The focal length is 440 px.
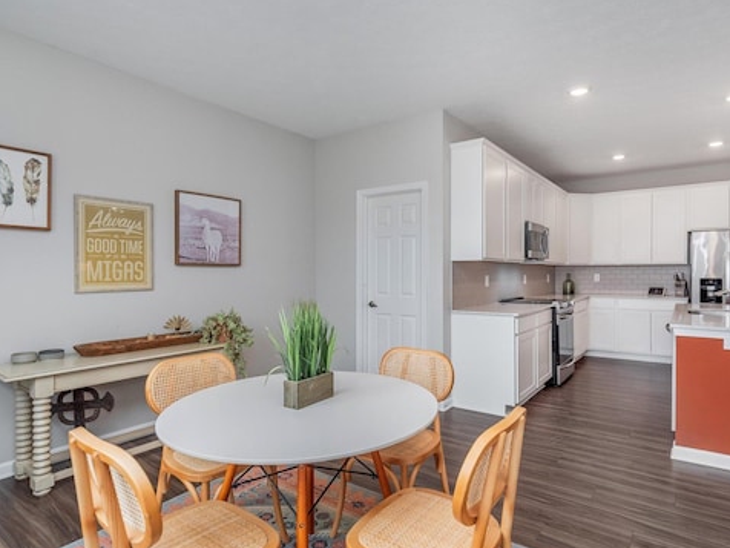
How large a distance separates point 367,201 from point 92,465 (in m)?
3.64

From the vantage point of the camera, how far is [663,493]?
241 centimetres

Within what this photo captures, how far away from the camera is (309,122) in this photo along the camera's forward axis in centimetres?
428

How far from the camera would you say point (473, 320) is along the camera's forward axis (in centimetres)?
396

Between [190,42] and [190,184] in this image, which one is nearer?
[190,42]

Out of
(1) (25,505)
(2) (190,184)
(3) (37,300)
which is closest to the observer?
(1) (25,505)

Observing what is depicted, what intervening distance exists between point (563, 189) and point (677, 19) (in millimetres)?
4233

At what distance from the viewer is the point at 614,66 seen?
119 inches

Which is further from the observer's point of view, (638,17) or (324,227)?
(324,227)

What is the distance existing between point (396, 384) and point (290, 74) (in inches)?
95.9

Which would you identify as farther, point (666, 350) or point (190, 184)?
point (666, 350)

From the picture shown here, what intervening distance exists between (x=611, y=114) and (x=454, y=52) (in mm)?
1969

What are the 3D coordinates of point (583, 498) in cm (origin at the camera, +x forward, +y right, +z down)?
(238, 121, 124)

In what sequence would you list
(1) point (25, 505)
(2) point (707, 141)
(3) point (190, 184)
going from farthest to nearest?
1. (2) point (707, 141)
2. (3) point (190, 184)
3. (1) point (25, 505)

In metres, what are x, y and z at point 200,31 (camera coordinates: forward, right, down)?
(2.71, -1.01, -1.49)

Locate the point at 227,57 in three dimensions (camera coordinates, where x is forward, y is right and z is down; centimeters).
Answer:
(303, -94, -149)

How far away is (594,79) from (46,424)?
4.30m

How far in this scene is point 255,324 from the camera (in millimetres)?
4219

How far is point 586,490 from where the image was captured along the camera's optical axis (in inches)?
96.8

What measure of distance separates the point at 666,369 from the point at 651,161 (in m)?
2.67

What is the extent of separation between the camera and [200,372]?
2.26 metres

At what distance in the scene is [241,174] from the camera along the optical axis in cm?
411

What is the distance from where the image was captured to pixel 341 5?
7.91 feet
